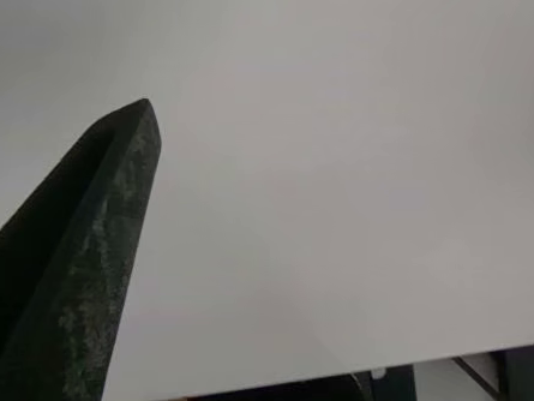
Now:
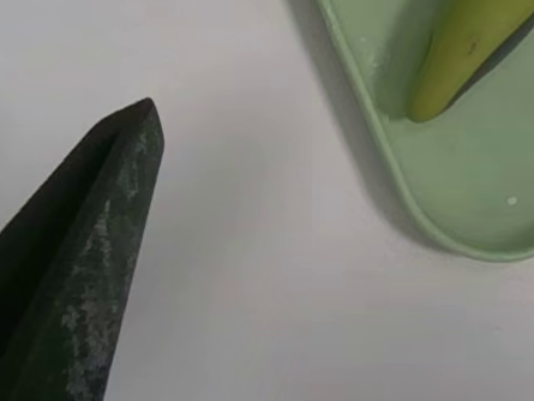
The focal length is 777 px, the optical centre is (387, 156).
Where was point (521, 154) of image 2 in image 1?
out of view
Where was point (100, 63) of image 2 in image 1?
out of view
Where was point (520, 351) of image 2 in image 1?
out of view
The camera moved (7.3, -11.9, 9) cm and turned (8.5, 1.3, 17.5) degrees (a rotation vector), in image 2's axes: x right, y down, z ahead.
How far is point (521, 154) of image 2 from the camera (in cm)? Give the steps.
Same point in image 1: out of view, so can't triangulate
Estimated depth ~ 24.9 cm
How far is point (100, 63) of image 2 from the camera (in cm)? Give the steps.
Same point in image 1: out of view, so can't triangulate
Estimated depth ~ 23.1 cm
